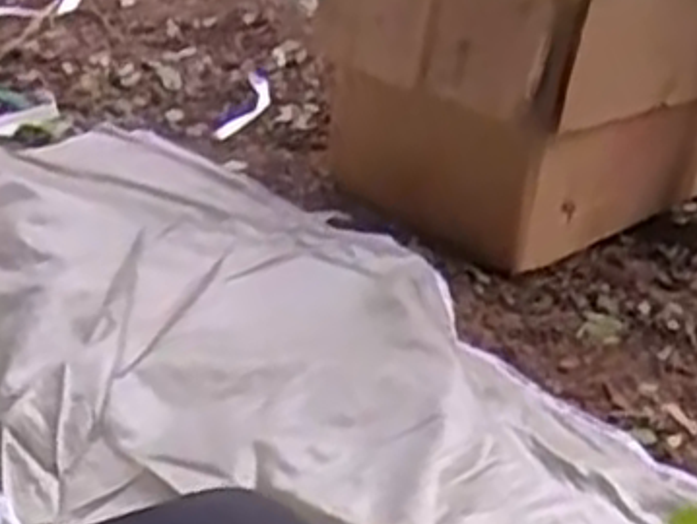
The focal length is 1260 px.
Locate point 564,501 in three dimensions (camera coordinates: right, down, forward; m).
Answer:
(0.172, 0.192, 1.030)

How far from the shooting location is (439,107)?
4.271 feet

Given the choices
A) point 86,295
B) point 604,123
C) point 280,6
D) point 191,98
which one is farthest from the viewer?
point 280,6

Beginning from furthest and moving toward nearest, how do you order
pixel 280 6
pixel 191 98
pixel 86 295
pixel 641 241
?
pixel 280 6 > pixel 191 98 > pixel 641 241 > pixel 86 295

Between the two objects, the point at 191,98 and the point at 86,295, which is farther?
the point at 191,98

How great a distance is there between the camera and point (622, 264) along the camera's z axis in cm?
140.8

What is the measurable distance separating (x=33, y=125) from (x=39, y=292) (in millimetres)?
381

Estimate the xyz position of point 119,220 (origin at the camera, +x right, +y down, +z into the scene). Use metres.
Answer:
(-0.230, -0.042, 1.258)

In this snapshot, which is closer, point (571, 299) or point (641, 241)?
point (571, 299)

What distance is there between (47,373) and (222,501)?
0.728 meters

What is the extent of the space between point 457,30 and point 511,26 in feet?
0.182

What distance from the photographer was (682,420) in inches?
46.15

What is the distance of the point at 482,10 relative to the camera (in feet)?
4.016

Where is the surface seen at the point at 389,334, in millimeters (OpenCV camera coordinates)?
(35, 64, 1114)

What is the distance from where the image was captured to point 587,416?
3.761ft

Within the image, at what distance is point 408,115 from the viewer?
1342mm

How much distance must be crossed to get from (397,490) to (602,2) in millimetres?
500

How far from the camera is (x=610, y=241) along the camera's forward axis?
4.788 feet

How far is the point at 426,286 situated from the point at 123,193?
357 millimetres

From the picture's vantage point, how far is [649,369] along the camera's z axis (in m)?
1.233

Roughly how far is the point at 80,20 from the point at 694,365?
996 mm

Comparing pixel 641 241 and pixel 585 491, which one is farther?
pixel 641 241

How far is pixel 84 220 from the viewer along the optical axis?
49.26 inches
